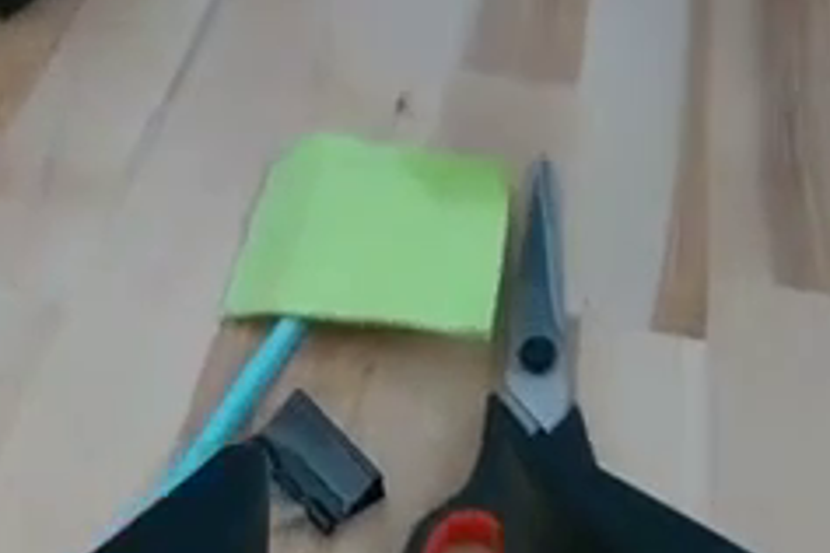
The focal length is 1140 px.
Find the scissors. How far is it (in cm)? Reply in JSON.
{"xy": [534, 404], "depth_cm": 30.0}
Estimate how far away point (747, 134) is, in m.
0.38
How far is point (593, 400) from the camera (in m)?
0.31
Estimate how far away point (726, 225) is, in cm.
35.0
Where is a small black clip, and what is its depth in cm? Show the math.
Position in the image: (323, 474)
Edges: (270, 420), (359, 509)
Apparent size = √((359 - 270)² + (509 - 420)²) = 126 px
Physical size ≈ 3.2 cm
Distance = focal length · physical size / apparent size = 1140 · 3.2 / 126 = 29.0 cm
